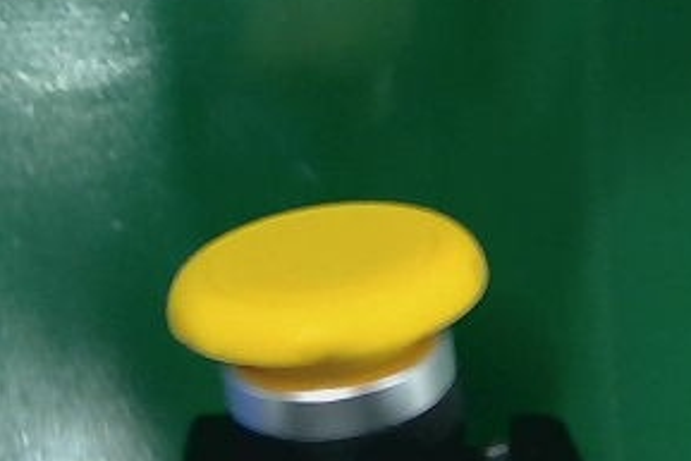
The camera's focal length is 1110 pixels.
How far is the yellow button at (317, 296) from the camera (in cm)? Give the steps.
Real size ~ 4.5 cm
Edges: (171, 321), (487, 269)
Size in pixels = sqrt((487 - 171)**2 + (321 - 269)**2) = 320 px
Depth = focal length * real size / size in pixels = 1110 * 4.5 / 320 = 15.6 cm
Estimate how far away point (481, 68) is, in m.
0.18
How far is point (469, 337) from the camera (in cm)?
19.5
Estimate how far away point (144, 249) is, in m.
0.19
